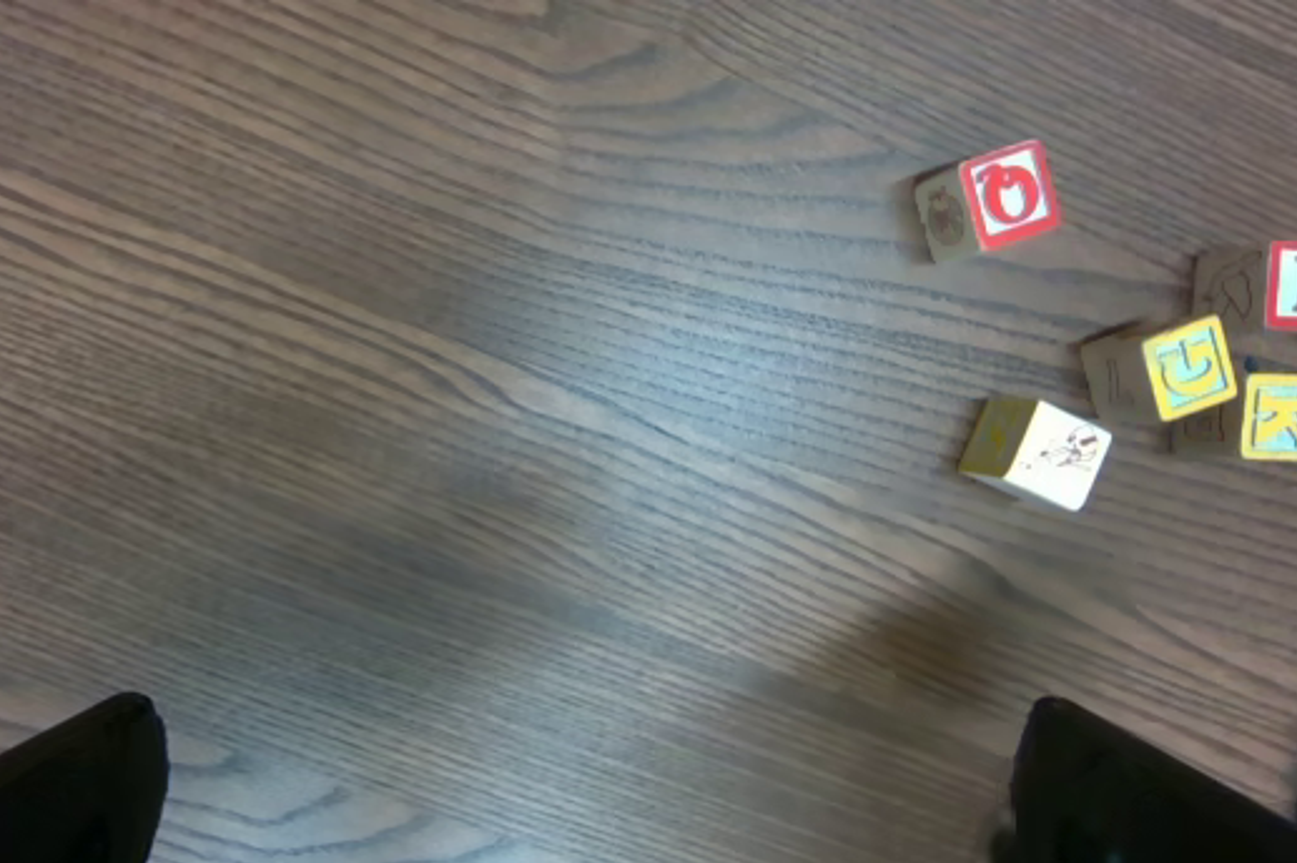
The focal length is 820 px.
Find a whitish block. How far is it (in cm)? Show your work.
Position in the image: (1039, 452)
Opposite edges: (1016, 496), (1052, 405)
Size in pixels = √((1052 - 1016)² + (496 - 405)²) = 98 px
Actual size ≈ 3.3 cm
Depth = focal length · actual size / size in pixels = 820 · 3.3 / 98 = 27.6 cm
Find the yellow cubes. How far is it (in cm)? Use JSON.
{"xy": [1190, 370], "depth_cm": 27.6}
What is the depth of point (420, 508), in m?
0.284
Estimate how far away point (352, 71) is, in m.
0.271
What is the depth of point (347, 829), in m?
0.291
